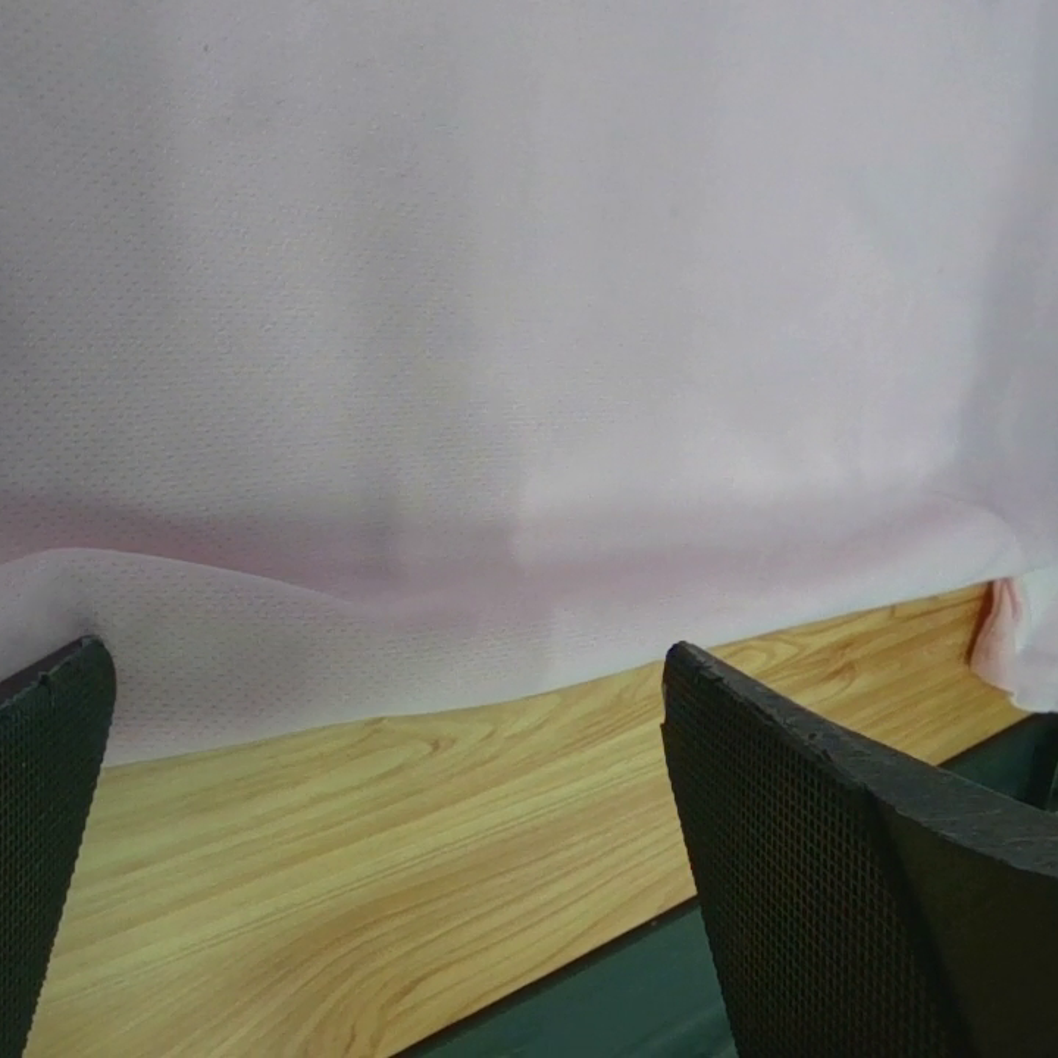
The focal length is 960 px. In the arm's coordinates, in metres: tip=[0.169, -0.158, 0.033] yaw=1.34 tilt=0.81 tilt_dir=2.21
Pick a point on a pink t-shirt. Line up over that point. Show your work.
Pink t-shirt: at (398, 354)
Spot straight below the gripper: (305, 611)
Gap right in the picture ≈ 0.020 m
Gap up in the picture ≈ 0.044 m
Picture right, in the arm's axes = (cos(yaw), sin(yaw)) = (cos(1.34), sin(1.34)) = (0.229, 0.973)
Picture up, in the arm's axes = (-sin(yaw), cos(yaw)) = (-0.973, 0.229)
Move = gap right · picture right + gap up · picture up = 0.020 · (0.229, 0.973) + 0.044 · (-0.973, 0.229) = (-0.038, 0.030) m
Target = tip + move = (0.169, -0.158) + (-0.038, 0.030) = (0.131, -0.128) m
Length of the move = √((-0.038)² + 0.030²) = 0.048 m
Lined up before moving (within 0.02 m)? 0.048 ≥ 0.02, so no
